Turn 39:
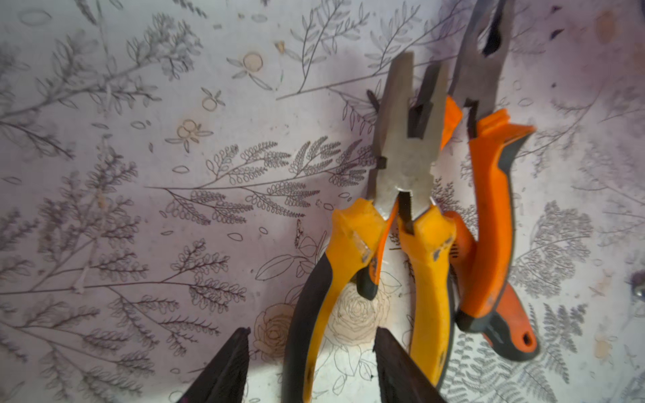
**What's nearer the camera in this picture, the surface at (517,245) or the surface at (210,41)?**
the surface at (210,41)

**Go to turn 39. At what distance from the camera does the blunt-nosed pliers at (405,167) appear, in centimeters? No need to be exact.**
9 centimetres

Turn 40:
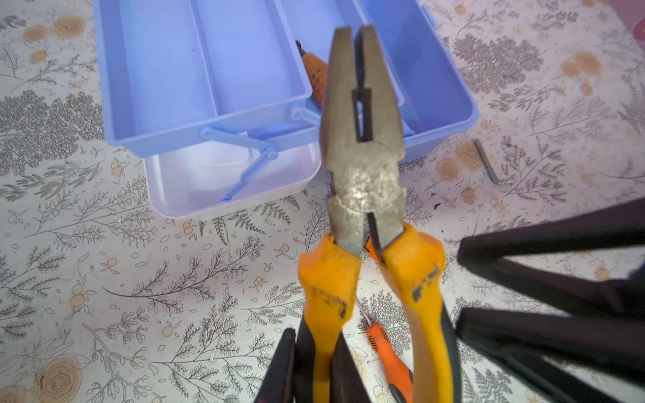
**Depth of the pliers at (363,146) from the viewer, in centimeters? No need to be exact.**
7 centimetres

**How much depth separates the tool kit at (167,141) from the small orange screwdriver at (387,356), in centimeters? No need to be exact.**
8 centimetres

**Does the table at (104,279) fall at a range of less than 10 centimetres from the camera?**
no

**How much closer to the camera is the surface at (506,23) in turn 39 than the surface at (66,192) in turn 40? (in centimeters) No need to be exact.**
15 centimetres

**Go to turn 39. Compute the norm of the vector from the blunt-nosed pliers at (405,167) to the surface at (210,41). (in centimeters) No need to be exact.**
10 centimetres

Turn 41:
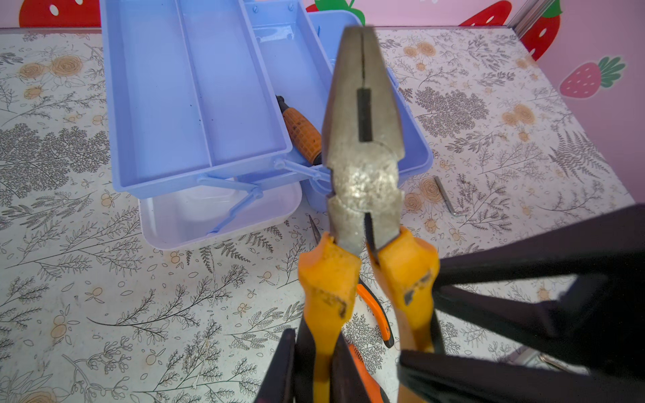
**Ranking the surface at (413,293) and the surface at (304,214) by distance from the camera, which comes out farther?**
the surface at (304,214)

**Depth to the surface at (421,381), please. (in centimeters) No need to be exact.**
7 centimetres

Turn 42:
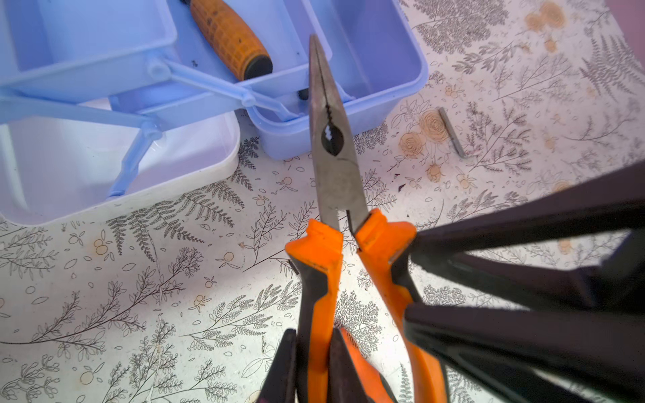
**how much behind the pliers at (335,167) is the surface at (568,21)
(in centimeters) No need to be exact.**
25 centimetres

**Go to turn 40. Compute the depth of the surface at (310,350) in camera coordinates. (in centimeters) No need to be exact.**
8 centimetres

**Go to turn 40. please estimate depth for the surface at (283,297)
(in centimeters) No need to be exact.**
24 centimetres

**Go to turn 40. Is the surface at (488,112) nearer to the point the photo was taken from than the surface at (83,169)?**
no

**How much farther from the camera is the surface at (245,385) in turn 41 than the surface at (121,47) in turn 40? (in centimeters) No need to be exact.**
6 centimetres

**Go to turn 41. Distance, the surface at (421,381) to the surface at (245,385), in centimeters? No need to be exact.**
22 centimetres

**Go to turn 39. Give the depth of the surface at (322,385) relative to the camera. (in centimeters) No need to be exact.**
12 centimetres

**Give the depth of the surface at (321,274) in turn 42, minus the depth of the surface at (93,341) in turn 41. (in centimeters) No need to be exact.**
-15 centimetres

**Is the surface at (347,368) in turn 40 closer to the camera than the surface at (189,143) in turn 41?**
yes

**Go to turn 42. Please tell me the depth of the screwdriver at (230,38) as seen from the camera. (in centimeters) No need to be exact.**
14 centimetres

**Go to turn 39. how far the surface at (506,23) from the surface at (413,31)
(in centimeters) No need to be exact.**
4 centimetres

